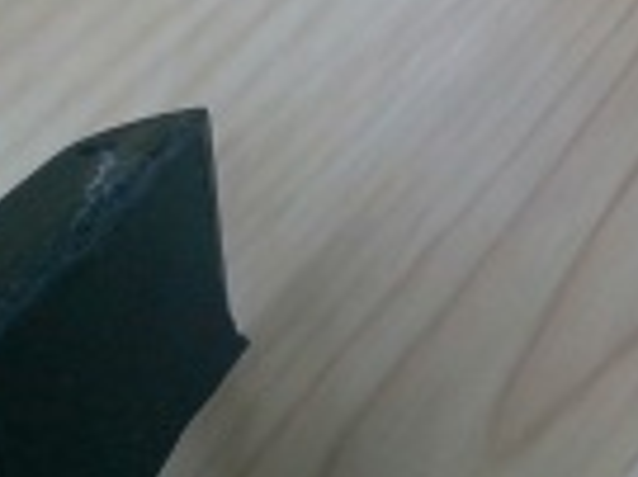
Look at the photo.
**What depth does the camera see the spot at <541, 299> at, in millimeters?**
105 mm.

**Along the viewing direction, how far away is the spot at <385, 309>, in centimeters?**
10.8 cm.

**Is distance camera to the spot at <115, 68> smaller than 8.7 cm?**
No.

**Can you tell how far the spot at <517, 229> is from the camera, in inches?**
4.3 in.

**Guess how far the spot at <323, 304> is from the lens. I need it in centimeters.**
10.9 cm.

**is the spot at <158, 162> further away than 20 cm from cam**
No.

